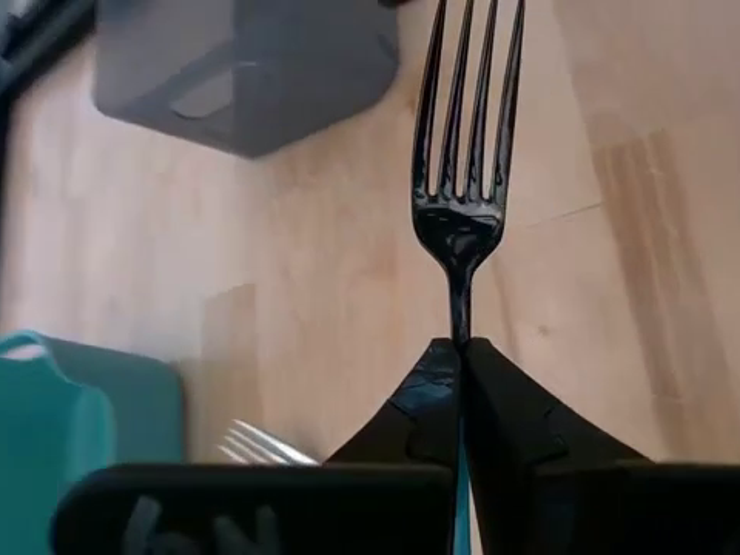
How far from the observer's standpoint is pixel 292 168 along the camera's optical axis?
0.943 feet

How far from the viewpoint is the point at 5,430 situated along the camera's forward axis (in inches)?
13.30

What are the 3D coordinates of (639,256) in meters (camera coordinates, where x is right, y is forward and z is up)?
(0.097, 0.173, 0.008)

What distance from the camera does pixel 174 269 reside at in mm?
339

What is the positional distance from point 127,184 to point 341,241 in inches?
8.79

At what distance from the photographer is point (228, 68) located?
0.718 feet

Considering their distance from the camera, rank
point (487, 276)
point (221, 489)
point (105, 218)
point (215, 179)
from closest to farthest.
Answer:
point (221, 489), point (487, 276), point (215, 179), point (105, 218)

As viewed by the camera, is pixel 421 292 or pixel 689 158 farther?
pixel 421 292

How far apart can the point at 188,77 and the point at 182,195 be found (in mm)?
135

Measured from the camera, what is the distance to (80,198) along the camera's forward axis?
43.5 cm

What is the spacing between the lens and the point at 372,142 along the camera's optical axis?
256 millimetres

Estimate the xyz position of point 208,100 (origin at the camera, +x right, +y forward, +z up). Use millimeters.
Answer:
(-75, 242, 83)

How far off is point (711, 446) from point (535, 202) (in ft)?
0.348

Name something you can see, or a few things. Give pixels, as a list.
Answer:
- tines (478,133)

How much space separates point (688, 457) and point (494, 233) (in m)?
0.108

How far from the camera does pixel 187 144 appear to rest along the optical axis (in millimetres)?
354

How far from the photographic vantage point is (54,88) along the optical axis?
503 mm

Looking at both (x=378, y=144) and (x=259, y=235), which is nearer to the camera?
(x=378, y=144)
